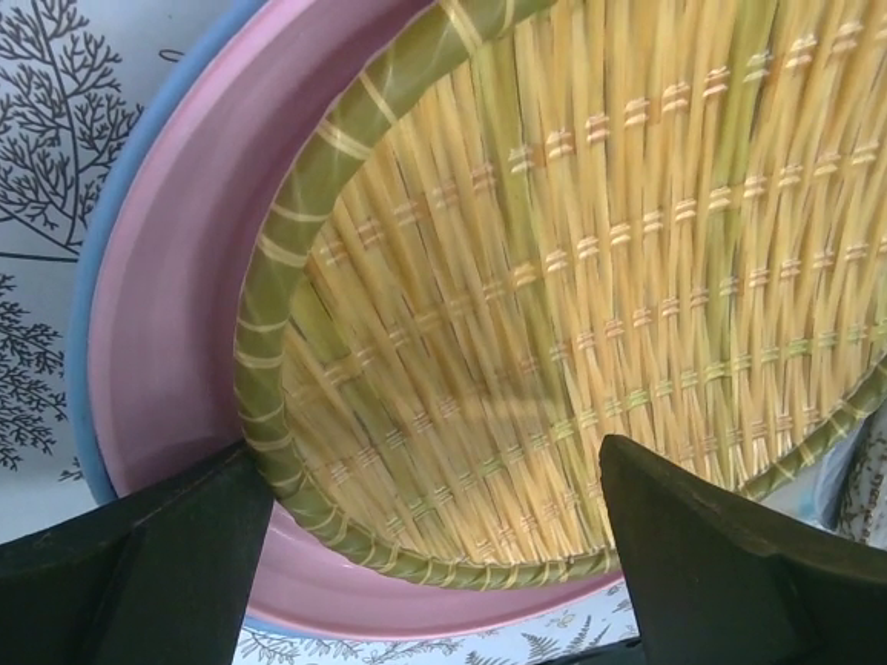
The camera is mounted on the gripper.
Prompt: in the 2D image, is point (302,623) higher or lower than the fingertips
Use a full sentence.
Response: In the 2D image, point (302,623) appears lower than the fingertips.

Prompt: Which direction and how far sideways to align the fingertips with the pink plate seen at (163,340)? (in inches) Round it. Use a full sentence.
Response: Taken left-right from the claw, the pink plate seen at (163,340) is located 2 in to the left.

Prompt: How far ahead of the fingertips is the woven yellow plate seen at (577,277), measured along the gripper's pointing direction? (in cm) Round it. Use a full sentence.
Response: The along-axis distance from the fingertips to the woven yellow plate seen at (577,277) works out to 2 cm.

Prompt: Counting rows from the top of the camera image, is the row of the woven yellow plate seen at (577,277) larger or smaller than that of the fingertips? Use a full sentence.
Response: The row number is smaller for the woven yellow plate seen at (577,277).

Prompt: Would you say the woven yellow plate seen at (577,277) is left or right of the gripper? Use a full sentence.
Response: Aligning the TCP with the woven yellow plate seen at (577,277) requires a shift to the right.

